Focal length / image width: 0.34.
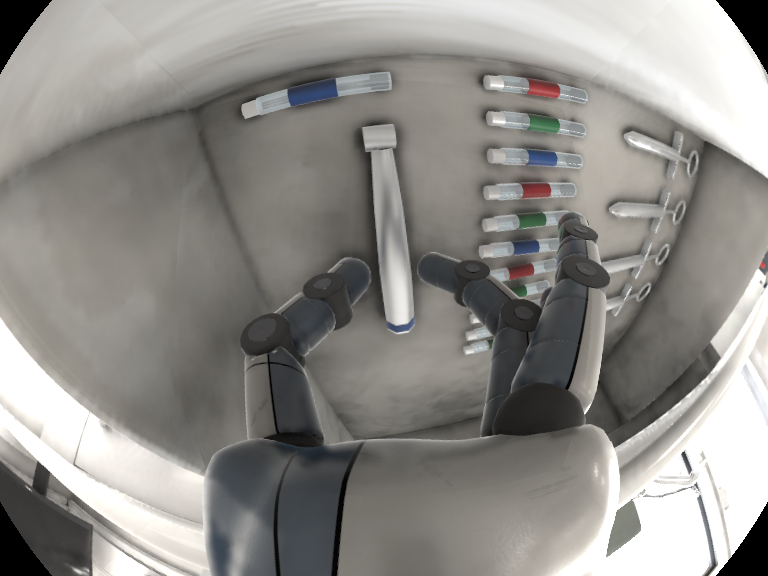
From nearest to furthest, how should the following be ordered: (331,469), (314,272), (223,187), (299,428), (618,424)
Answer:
(331,469) → (299,428) → (223,187) → (314,272) → (618,424)

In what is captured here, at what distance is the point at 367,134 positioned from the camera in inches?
3.78

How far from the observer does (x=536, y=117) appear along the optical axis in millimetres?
96

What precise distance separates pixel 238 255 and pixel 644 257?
33.4 cm

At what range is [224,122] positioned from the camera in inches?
3.49

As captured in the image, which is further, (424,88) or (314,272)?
(314,272)

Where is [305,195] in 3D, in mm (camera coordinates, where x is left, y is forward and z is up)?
(38, 120, 45)

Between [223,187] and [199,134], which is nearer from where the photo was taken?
[199,134]

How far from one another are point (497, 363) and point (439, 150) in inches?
3.82

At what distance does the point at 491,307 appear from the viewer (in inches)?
3.75

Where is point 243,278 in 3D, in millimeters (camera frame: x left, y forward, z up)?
(76, 130, 5)

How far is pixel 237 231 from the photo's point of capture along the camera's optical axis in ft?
0.41

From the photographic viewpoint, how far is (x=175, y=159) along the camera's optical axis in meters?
0.07

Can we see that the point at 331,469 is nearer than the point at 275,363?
Yes

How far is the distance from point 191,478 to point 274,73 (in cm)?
27.0

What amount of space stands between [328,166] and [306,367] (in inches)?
6.33

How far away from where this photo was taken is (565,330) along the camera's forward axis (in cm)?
4.8

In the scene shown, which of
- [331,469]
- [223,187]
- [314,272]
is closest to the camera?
[331,469]

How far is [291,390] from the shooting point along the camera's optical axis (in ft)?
0.24

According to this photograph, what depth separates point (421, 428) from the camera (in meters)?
0.34

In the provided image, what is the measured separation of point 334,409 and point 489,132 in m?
0.28

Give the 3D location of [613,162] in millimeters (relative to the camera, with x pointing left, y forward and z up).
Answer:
(-155, 117, 85)

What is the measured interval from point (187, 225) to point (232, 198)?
36 mm
